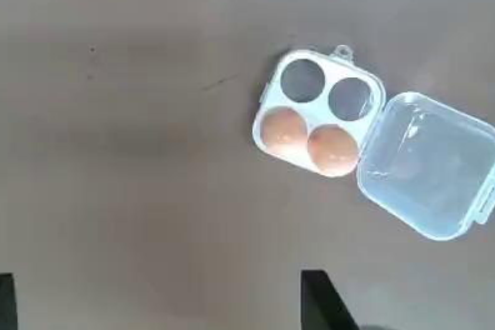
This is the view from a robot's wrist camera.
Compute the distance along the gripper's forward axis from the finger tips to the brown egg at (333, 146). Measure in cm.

26.0

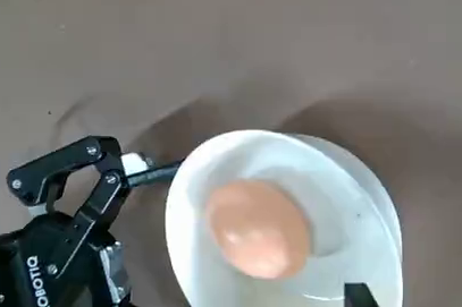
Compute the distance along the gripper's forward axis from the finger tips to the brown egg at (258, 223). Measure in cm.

4.1

